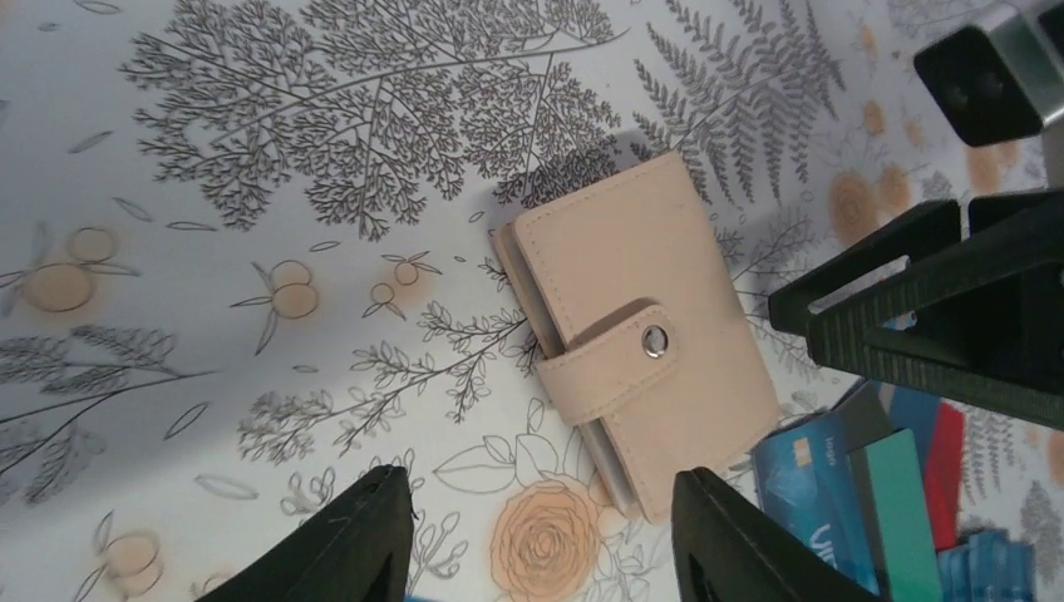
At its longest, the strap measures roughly two inches.
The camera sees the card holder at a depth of seven inches.
